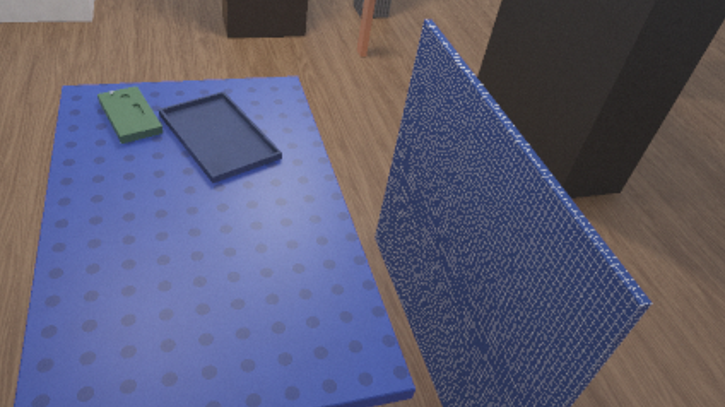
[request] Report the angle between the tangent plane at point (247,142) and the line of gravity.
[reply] 90°
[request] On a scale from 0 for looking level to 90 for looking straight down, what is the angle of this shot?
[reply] 43°
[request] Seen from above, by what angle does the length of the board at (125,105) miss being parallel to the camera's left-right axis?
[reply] 56°
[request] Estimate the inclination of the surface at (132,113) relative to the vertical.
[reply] 85°
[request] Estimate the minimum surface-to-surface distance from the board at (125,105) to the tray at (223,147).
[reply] 13 millimetres
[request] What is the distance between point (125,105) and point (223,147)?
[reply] 230 millimetres
